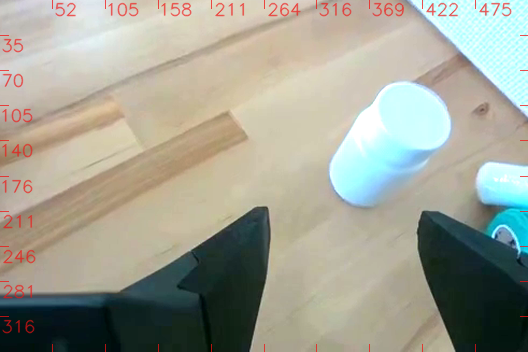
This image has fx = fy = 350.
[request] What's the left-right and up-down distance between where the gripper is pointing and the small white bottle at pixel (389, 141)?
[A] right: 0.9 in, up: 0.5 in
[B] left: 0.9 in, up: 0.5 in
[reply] [A] right: 0.9 in, up: 0.5 in
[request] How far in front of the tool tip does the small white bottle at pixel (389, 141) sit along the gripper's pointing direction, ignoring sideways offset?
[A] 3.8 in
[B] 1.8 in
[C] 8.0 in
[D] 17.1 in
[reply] [B] 1.8 in
